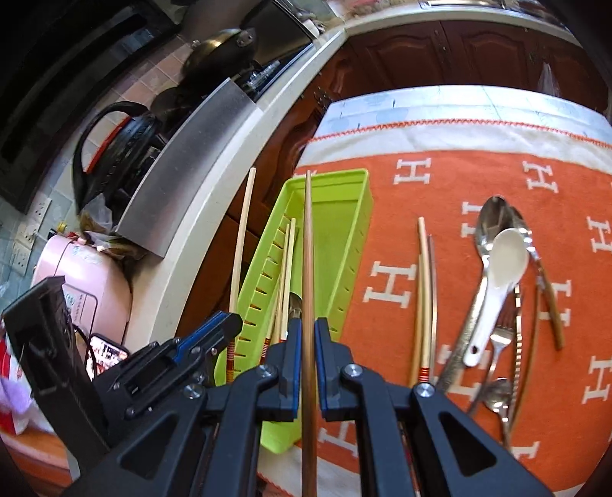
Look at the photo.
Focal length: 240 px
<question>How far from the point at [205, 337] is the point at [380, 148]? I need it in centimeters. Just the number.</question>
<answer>32.2</answer>
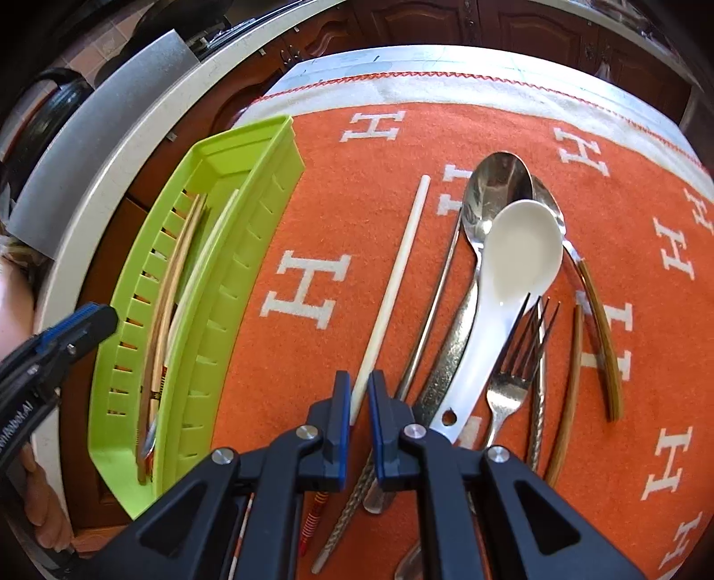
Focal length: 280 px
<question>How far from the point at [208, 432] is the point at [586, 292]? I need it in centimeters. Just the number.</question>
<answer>23.1</answer>
